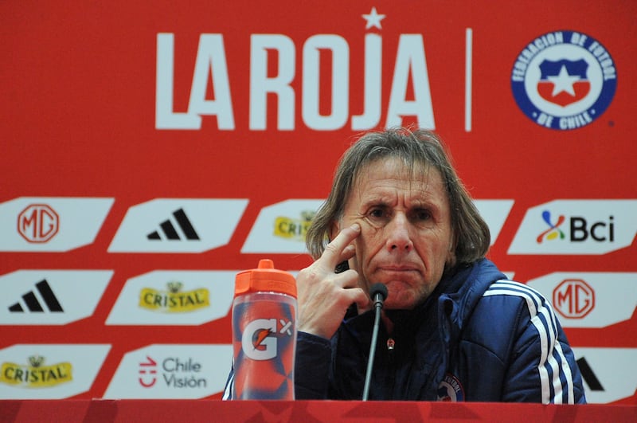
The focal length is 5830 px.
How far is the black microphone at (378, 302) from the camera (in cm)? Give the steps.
Edge pixels: (377, 283), (368, 399)
Physical size across the line of sight ≈ 15.8 cm
Size in pixels = √((377 − 368)² + (399 − 283)²) = 116 px
Distance = focal length × physical size ÷ size in pixels = 5830 × 15.8 ÷ 116 = 794.1 cm
